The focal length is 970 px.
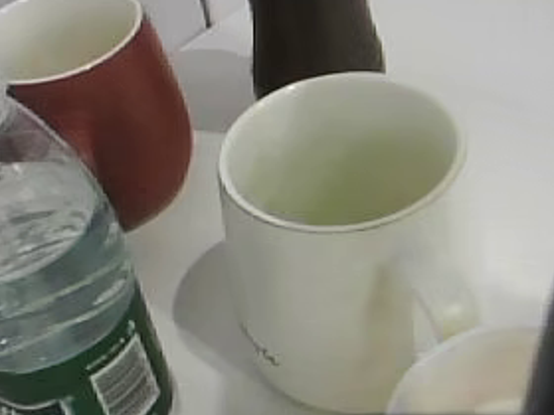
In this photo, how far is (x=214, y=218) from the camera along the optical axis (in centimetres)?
42.6

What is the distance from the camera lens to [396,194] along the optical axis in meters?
0.346

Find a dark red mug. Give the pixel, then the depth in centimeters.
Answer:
[93,72], 38.3 centimeters

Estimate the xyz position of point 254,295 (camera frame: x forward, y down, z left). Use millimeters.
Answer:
(321, 29, 8)

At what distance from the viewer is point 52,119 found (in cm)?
38.6

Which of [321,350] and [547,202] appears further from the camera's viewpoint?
[547,202]

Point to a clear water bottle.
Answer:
(34, 289)

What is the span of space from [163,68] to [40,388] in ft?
0.590

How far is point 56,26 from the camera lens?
1.410 feet

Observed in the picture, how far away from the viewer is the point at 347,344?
311 millimetres

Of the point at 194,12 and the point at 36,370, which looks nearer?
the point at 36,370

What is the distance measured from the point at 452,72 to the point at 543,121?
0.195ft

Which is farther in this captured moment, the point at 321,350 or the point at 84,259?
the point at 321,350

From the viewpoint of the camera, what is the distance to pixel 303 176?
1.158 ft

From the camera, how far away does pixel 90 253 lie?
10.40 inches

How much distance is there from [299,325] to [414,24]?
25.6 centimetres

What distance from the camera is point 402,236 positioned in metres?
0.285

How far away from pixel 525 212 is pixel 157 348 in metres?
0.172

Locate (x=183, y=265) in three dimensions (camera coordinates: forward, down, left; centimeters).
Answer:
(40.7, 2.5, 4.0)
